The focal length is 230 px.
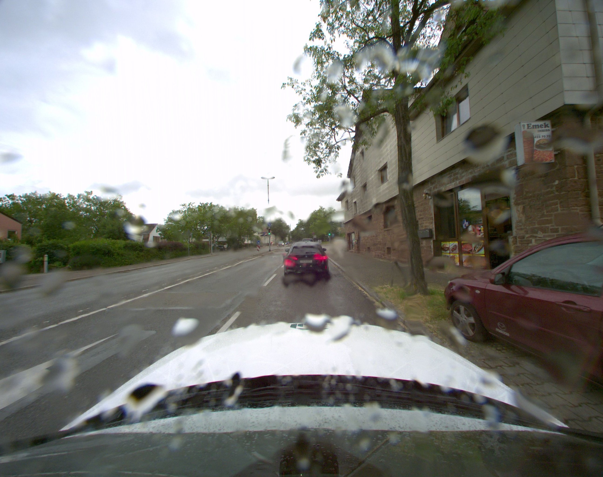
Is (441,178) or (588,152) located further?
(441,178)

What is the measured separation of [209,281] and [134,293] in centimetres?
241

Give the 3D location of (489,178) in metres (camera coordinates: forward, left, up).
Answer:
(6.65, -5.41, 1.72)

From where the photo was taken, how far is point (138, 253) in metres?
19.6

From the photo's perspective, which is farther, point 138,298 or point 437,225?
point 437,225

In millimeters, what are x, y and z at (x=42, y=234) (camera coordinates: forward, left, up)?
(32280, 37616, 348)

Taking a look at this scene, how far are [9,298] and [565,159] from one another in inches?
628

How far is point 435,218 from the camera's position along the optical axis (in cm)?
909

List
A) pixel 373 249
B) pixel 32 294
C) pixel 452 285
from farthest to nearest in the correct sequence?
pixel 373 249 → pixel 32 294 → pixel 452 285

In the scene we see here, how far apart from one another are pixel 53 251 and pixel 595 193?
26120mm

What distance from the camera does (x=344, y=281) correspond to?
8529 millimetres

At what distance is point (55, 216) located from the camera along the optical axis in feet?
109

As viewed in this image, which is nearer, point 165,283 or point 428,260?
point 165,283

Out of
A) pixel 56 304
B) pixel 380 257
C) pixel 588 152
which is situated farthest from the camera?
pixel 380 257

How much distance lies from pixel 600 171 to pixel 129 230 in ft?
164

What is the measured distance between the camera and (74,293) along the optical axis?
24.8 feet

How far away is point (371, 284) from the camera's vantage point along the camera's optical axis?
722cm

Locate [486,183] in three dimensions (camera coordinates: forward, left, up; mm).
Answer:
(6670, -5341, 1576)

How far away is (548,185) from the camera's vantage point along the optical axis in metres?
4.91

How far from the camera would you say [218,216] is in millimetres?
56577

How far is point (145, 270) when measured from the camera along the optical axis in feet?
46.4

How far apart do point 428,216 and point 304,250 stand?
5.43 meters

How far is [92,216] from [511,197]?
65.3 m
